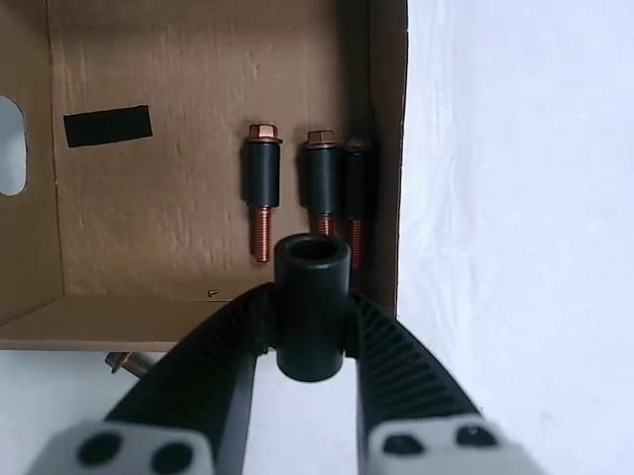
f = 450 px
> Give an estimate of the overall length of the sleeve.
roughly 45 millimeters
> Is the sleeve small enough across to fit a 50 millimeters opening?
yes
> How far apart are the sleeve near x=311, y=264 and the cardboard box near x=149, y=324 in real space, point to point?
roughly 130 millimeters
> closer one? the sleeve / the cardboard box
the sleeve
